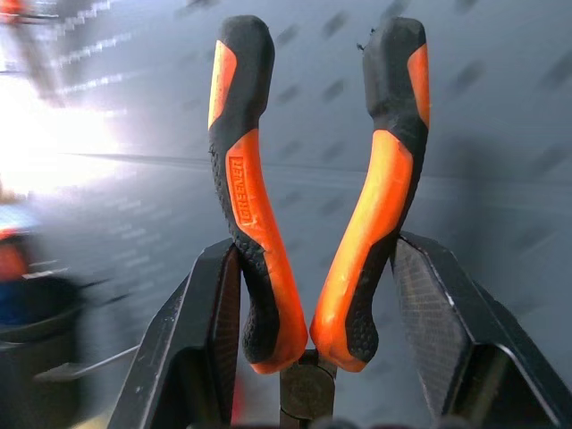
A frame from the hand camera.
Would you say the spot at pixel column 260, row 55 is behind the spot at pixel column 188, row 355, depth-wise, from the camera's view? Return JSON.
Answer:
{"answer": true}
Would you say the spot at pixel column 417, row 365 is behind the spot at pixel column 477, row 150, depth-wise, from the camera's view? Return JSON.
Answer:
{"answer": false}
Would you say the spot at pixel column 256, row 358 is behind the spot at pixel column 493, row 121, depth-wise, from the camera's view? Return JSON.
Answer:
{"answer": false}
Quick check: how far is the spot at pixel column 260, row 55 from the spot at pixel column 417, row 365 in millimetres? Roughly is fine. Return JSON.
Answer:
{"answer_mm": 81}
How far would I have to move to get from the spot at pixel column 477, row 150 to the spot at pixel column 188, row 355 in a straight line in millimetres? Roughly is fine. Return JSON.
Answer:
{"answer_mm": 107}
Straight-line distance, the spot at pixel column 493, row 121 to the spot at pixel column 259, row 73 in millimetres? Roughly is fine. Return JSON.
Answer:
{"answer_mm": 78}
